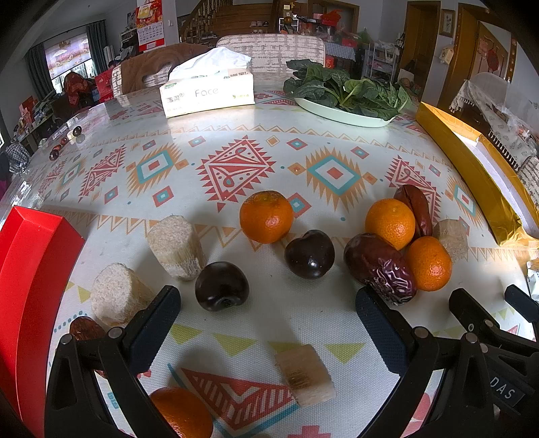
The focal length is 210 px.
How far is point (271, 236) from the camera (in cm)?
12.0
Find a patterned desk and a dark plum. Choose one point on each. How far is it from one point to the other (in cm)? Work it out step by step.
Patterned desk: at (235, 134), depth ≈ 22.0 cm
Dark plum: at (222, 286), depth ≈ 9.6 cm
Gap in the image plane ≈ 13.6 cm
Depth gap = 22.0 - 9.6 = 12.4 cm
Straight-line distance = √(gap in the image plane² + depth gap²) = √(13.6² + 12.4²) = 18.4 cm
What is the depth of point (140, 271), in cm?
12.1
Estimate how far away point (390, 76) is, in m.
2.391
